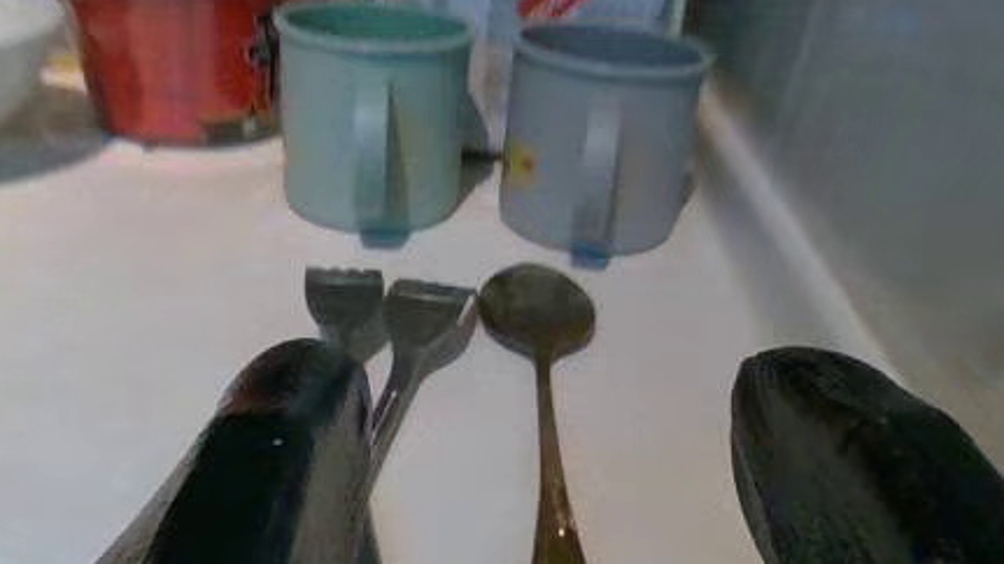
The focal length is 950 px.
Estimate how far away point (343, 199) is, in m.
0.379
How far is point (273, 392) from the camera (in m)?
0.085
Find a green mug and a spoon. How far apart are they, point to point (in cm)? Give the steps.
Green mug: at (373, 99), depth ≈ 33.6 cm
Spoon: at (534, 308), depth ≈ 33.4 cm
Gap in the image plane ≈ 9.3 cm
Depth gap = 33.6 − 33.4 = 0.2 cm
Straight-line distance = √(gap in the image plane² + depth gap²) = √(9.3² + 0.2²) = 9.3 cm
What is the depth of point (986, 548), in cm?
6.4
